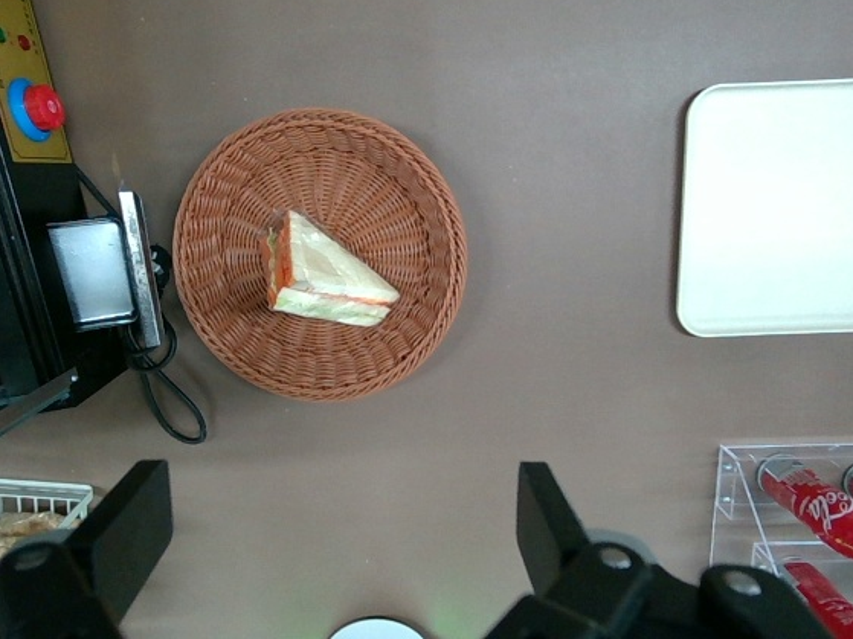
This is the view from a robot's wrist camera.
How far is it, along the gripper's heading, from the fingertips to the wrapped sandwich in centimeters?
38.6 centimeters
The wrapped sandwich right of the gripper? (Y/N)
N
